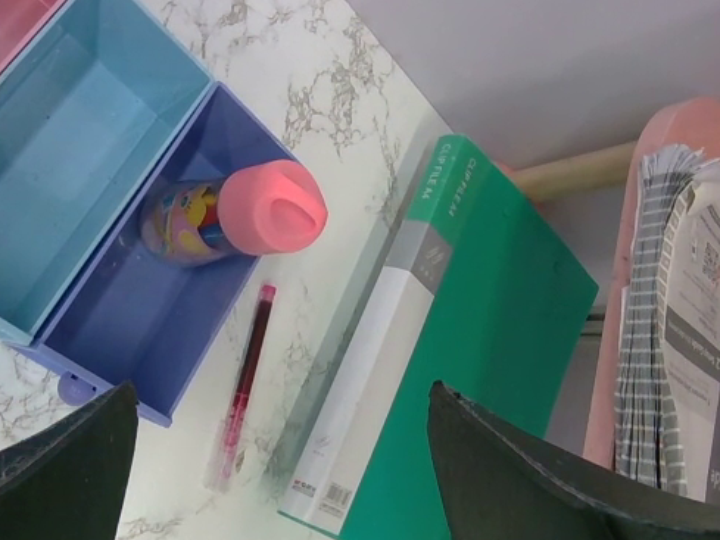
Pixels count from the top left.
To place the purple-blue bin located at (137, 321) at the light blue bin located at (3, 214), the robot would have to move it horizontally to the left in the image.
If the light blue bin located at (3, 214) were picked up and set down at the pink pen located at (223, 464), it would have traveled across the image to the right.
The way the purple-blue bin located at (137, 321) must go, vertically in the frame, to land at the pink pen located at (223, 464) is down.
